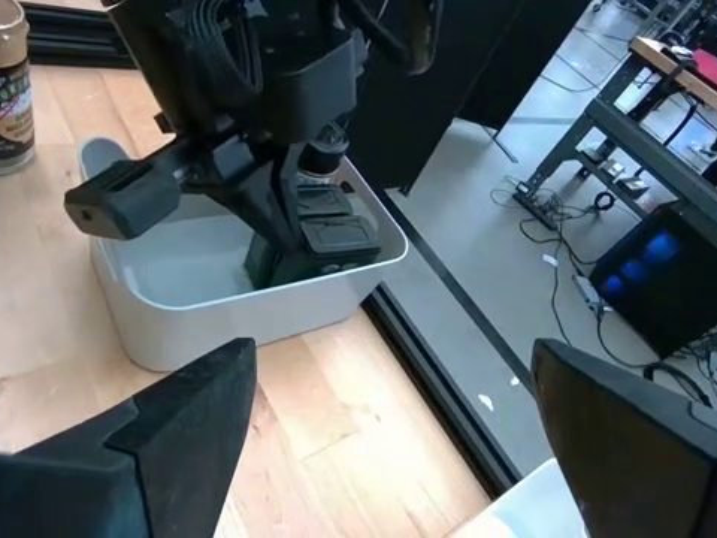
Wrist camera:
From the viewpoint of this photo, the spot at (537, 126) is 3.30 meters away.
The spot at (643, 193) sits 2.58 meters from the camera.
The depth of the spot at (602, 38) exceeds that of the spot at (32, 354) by 4.90 meters.
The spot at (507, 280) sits 1.99 meters from the camera.
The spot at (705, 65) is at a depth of 2.12 meters.
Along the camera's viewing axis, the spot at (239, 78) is 0.21 meters out.
